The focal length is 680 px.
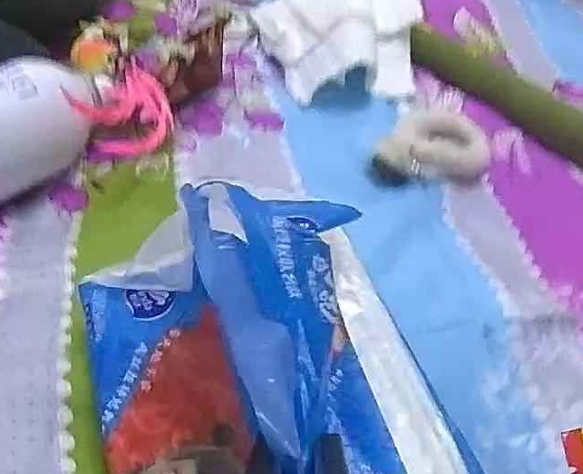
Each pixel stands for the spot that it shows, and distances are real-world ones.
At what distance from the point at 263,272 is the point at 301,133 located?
207 millimetres

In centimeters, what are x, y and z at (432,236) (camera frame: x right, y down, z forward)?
(6.6, -0.1, 31.6)

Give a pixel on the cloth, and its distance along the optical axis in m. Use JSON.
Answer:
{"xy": [346, 27], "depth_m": 0.393}

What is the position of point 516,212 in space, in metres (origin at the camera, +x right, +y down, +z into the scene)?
(0.121, -0.014, 0.354)

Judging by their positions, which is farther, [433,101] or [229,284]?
[433,101]

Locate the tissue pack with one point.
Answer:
(228, 340)

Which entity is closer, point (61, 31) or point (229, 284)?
point (229, 284)

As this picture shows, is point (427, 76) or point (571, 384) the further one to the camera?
point (427, 76)

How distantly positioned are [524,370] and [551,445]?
35 mm

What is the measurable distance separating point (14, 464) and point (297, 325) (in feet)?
0.366

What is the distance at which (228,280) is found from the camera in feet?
0.517

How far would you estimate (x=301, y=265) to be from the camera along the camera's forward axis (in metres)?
0.166

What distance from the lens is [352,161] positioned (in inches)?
13.69

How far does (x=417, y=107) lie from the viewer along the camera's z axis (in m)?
0.394

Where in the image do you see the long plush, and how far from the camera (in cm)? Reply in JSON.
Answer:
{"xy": [491, 77], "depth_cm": 41.0}

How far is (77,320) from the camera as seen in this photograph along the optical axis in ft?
0.820

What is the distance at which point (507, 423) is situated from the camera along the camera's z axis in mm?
247

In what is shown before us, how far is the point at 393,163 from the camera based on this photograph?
0.339 metres

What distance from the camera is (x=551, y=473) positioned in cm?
23.4

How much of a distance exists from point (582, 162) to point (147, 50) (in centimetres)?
27.1
